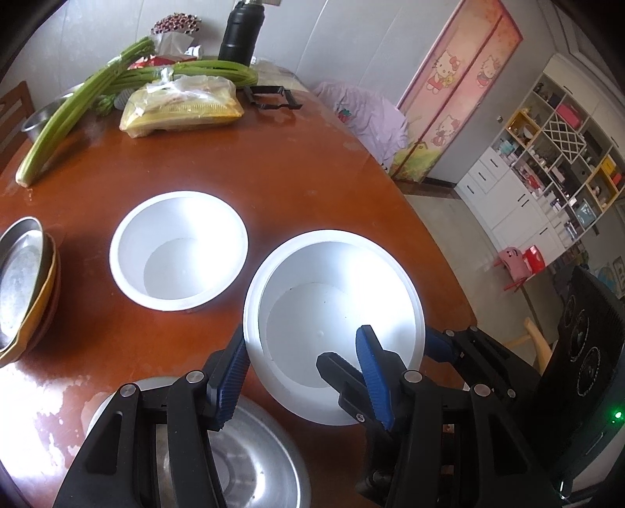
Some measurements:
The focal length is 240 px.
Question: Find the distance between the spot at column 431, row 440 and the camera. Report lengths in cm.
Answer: From the lens, the spot at column 431, row 440 is about 4.6 centimetres away.

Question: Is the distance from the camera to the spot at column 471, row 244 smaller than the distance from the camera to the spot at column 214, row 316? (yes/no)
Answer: no

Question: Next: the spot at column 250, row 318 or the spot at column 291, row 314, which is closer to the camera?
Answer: Of the spot at column 250, row 318 and the spot at column 291, row 314, the lower depth value goes to the spot at column 250, row 318.

